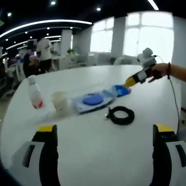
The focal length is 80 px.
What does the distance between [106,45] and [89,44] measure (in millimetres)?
1395

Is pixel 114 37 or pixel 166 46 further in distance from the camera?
pixel 114 37

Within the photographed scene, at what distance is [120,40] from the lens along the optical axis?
7.909 ft

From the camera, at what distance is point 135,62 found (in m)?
2.241

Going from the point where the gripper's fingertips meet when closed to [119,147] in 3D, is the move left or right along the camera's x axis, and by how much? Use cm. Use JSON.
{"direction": "right", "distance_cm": 5.9}

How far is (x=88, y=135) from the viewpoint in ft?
0.795

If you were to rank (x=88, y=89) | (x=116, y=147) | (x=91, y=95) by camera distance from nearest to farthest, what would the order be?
(x=116, y=147)
(x=91, y=95)
(x=88, y=89)

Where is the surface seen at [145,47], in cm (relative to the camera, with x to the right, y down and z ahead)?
(150.9, -136.5, 176.8)

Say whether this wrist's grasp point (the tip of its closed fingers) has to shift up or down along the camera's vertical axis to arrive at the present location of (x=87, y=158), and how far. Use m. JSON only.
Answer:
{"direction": "down", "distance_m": 0.129}

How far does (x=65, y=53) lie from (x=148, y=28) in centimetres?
471.6

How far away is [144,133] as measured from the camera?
228 millimetres

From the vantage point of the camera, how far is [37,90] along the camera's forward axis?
0.774 feet

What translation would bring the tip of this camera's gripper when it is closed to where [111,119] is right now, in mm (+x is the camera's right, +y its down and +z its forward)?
(52, 55, 172)

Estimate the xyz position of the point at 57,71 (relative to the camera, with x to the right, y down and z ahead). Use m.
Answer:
(-0.434, -0.252, 0.906)

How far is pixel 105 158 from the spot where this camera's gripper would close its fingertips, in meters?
0.139

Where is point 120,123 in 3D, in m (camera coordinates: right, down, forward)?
(0.098, 0.110, 0.273)

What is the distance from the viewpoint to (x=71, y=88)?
529 millimetres

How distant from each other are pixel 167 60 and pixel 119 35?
188.7 centimetres

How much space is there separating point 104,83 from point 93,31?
4277 millimetres

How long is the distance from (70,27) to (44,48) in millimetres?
3455

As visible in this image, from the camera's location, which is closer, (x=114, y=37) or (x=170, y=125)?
(x=170, y=125)

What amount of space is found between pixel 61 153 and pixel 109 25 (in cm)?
390.6

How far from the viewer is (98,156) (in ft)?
0.577

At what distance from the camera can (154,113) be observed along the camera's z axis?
0.311 metres

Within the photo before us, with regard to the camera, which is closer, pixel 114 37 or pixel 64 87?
pixel 64 87

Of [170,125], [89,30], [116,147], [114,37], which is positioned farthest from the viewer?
[89,30]

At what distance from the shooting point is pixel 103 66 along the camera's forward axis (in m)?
1.203
